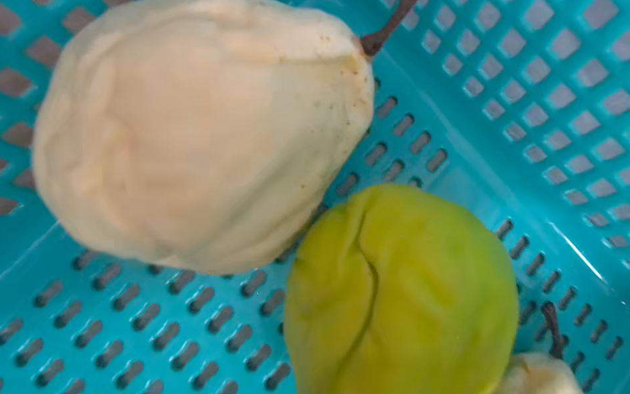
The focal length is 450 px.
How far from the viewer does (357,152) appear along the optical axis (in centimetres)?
16.6

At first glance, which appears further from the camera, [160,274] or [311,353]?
[160,274]

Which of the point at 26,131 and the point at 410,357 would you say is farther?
the point at 26,131

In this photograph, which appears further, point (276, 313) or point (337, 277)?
point (276, 313)

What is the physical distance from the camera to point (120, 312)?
0.168 m

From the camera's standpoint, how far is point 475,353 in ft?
0.340

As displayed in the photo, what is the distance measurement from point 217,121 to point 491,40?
83 mm

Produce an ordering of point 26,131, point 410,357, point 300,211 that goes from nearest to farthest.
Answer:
point 410,357, point 300,211, point 26,131

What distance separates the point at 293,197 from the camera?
11.4 cm

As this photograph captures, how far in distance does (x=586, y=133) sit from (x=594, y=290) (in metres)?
0.069

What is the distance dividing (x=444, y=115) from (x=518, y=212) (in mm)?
46

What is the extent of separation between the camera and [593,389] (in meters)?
0.153

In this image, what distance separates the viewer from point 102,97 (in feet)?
0.344

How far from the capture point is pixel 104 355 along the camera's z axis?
16.9cm

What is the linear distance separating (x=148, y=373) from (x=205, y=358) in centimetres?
1.8

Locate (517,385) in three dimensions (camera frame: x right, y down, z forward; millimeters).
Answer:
(62, 54, 127)

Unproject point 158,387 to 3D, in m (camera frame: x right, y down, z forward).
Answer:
(-0.048, 0.059, 0.167)

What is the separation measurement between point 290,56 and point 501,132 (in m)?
0.087

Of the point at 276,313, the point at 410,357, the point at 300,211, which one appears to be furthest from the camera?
the point at 276,313

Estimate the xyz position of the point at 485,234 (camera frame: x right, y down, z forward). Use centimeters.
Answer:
(4.5, 0.9, 11.1)

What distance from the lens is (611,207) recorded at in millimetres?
132

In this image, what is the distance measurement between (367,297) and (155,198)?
49mm

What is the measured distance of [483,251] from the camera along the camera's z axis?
10.7 cm
